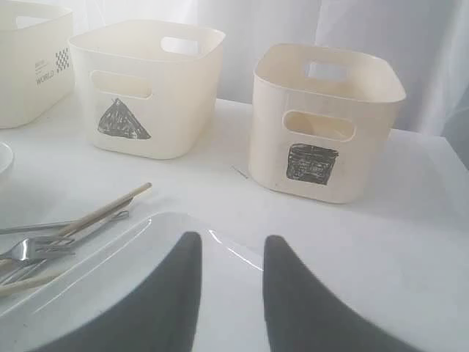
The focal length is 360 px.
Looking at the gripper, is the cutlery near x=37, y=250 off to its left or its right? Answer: The answer is left.
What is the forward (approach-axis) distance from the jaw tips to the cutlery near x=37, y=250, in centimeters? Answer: 17.8 centimeters along the approach axis.
